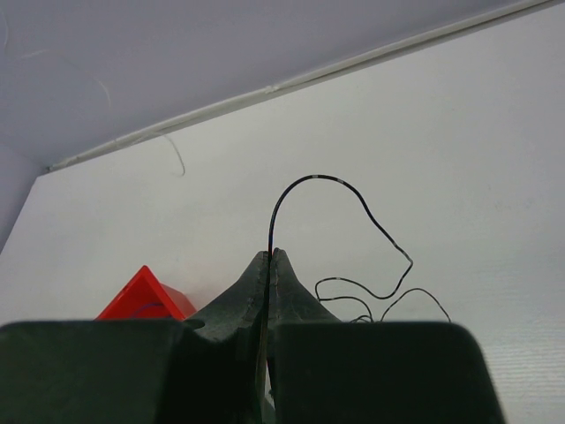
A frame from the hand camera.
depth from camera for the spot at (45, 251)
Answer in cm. 65.5
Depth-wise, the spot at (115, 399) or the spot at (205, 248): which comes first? spot at (115, 399)
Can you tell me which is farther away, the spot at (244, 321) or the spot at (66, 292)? spot at (66, 292)
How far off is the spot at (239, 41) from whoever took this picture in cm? 55.7
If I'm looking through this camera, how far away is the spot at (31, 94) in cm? 64.4
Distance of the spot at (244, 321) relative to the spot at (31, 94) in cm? 77.4
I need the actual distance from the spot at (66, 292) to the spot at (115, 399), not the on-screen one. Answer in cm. 65.2
